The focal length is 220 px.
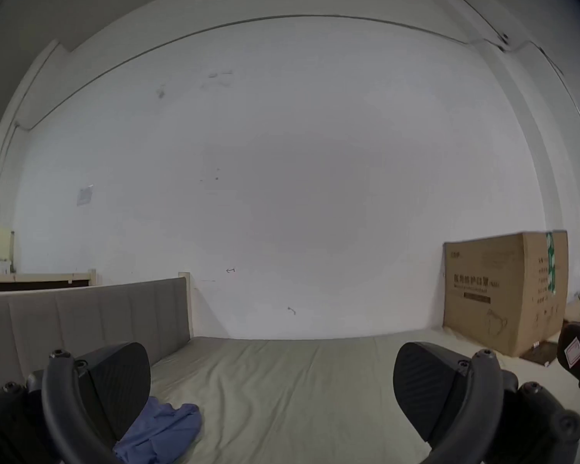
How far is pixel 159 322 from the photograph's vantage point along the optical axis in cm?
80.2

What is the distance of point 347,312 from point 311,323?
0.672ft

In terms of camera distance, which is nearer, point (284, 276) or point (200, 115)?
point (284, 276)

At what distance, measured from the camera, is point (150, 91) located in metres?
1.408

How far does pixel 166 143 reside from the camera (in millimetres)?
1314

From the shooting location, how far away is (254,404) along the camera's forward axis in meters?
0.510

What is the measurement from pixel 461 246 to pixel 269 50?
6.329ft

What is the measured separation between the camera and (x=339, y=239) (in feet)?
3.841

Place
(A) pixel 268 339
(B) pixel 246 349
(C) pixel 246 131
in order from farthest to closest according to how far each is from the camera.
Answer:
(C) pixel 246 131, (A) pixel 268 339, (B) pixel 246 349

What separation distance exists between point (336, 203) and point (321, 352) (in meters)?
0.774

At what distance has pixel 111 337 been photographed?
0.509 meters

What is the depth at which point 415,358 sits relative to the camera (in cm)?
7.2

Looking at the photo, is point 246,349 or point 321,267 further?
point 321,267

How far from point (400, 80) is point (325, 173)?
104.1cm

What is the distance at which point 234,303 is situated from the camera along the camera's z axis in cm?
115.0

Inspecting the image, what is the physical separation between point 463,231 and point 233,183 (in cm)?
147.5

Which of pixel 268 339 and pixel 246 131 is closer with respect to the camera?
pixel 268 339

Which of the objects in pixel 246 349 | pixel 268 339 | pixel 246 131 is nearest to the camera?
pixel 246 349

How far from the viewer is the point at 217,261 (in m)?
1.187

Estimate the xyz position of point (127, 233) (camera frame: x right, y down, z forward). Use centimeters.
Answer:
(-111.5, -0.1, 124.2)

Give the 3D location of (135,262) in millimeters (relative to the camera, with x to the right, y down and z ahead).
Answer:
(-1029, 198, 1213)

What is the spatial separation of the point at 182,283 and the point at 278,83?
4.751ft

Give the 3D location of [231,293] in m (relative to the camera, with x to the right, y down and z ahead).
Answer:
(-0.322, 0.342, 1.159)
